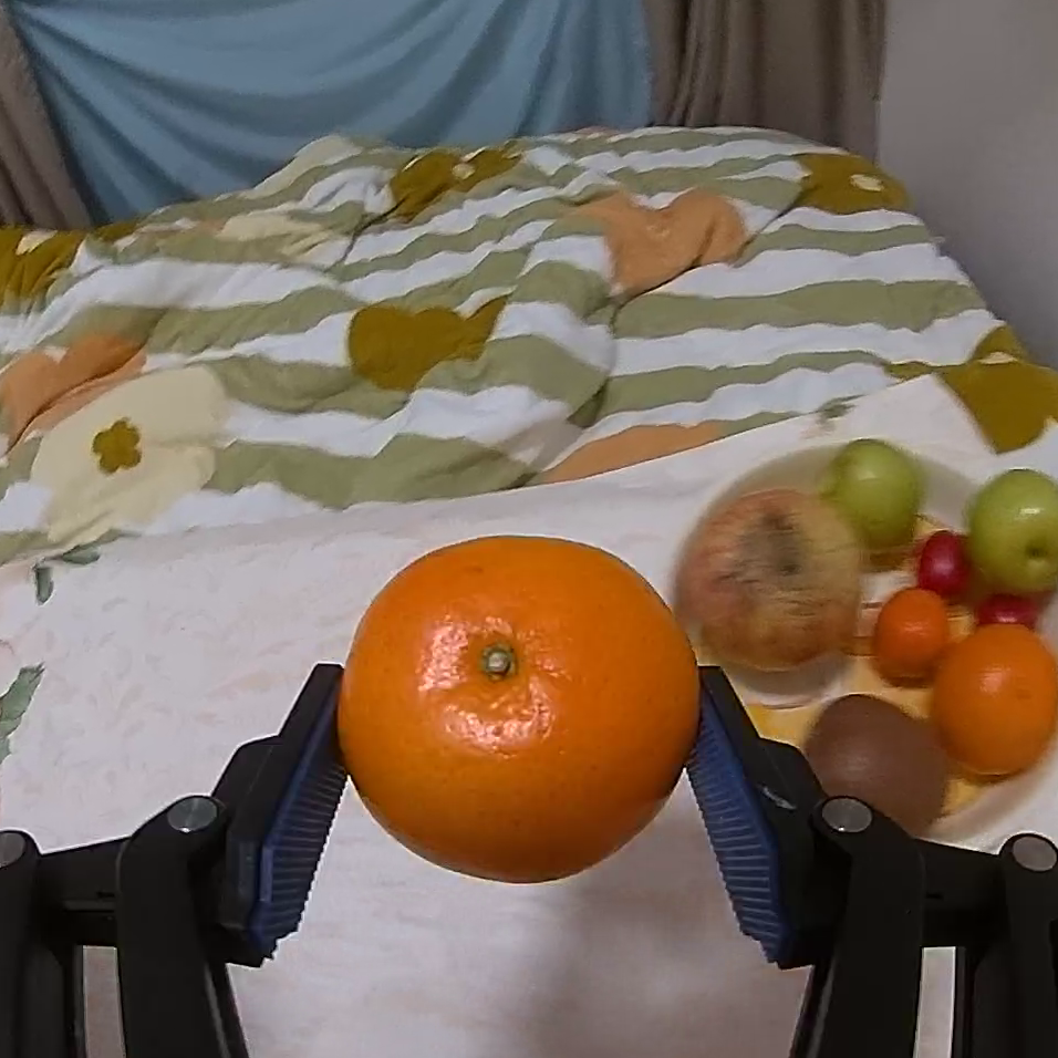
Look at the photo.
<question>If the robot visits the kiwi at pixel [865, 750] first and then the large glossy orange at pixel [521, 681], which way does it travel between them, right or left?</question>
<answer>left</answer>
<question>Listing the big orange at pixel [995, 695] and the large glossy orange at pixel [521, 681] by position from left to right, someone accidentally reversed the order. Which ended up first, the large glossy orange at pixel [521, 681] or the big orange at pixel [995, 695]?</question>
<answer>the big orange</answer>
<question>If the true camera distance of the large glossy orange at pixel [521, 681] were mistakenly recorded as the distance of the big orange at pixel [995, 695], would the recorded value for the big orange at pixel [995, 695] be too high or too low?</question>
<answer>too low</answer>
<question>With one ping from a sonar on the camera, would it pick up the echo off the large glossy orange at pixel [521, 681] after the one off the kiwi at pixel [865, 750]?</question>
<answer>no</answer>
